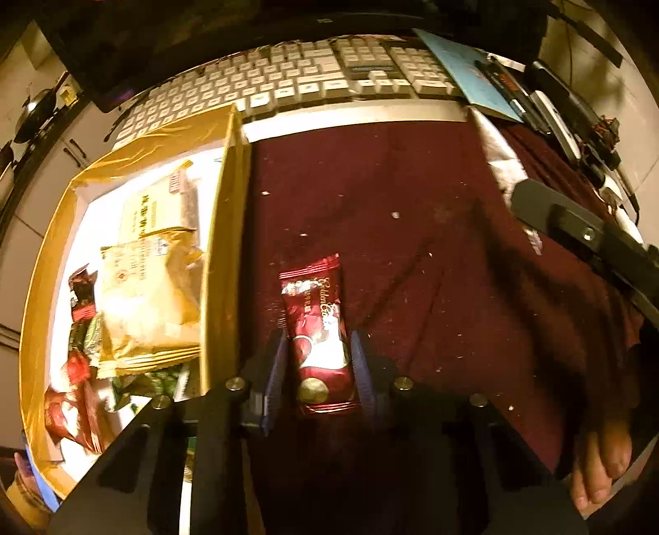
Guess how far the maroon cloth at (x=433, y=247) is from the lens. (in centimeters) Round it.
The maroon cloth at (x=433, y=247) sits about 14 cm away.

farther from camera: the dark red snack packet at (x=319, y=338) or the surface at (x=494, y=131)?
Looks like the dark red snack packet at (x=319, y=338).

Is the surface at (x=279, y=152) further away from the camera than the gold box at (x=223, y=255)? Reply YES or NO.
YES

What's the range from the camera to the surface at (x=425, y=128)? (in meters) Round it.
It's about 0.18 m away.

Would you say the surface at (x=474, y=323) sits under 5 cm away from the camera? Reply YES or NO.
NO

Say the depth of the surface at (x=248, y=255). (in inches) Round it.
It's roughly 6 in from the lens.

